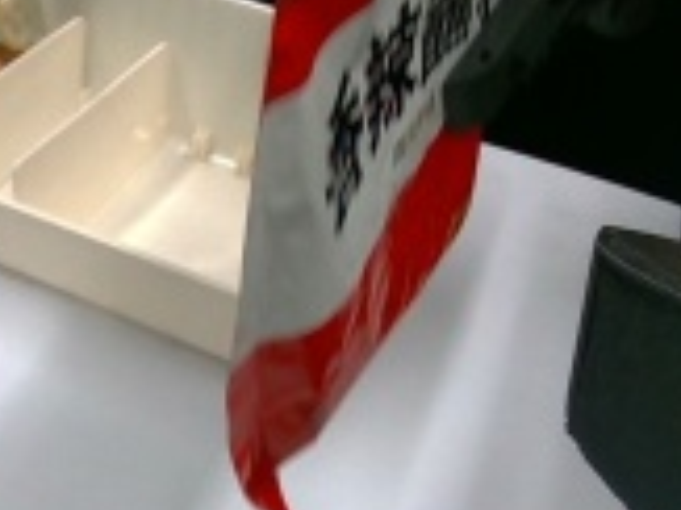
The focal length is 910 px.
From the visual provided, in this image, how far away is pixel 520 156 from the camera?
21.52 inches

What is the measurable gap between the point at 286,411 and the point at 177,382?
184 mm

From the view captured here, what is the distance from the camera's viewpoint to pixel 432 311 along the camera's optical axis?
435mm

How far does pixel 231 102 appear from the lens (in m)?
0.460

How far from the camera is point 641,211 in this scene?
0.526m

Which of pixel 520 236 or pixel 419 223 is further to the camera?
pixel 520 236

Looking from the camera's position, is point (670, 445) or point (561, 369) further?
point (561, 369)

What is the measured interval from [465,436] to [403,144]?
194 millimetres

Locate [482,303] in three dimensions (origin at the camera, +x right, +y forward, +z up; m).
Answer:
(0.066, 0.446, -0.024)

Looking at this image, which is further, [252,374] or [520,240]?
[520,240]

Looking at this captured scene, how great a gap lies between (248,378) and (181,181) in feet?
0.984

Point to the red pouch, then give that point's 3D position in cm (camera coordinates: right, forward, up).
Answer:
[382,148], at (0.9, 20.9, 2.3)

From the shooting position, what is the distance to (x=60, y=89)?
0.460 metres

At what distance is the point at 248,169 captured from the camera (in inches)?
18.72

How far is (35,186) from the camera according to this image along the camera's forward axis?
1.243 ft

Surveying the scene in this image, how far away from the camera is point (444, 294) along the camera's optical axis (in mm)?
445

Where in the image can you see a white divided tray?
(110, 227)

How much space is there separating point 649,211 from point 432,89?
0.333m

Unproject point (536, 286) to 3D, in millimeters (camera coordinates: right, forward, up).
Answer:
(95, 462, -16)
